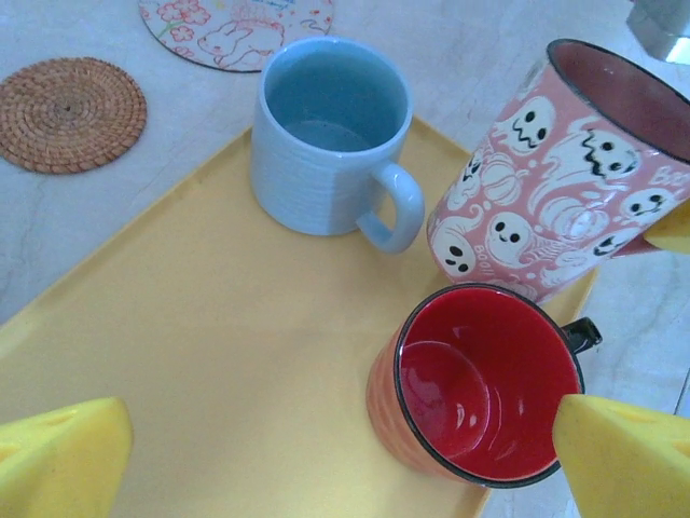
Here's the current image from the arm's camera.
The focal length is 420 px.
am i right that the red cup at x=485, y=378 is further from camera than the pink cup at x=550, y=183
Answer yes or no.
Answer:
yes
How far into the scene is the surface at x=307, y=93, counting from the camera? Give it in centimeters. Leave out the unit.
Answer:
29.5
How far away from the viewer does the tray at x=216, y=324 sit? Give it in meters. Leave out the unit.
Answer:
0.262
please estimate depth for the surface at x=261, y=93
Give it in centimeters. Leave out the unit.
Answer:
23.2
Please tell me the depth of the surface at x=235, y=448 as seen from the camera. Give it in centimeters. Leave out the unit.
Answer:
23.5
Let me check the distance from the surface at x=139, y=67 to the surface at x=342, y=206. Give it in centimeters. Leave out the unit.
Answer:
21.6
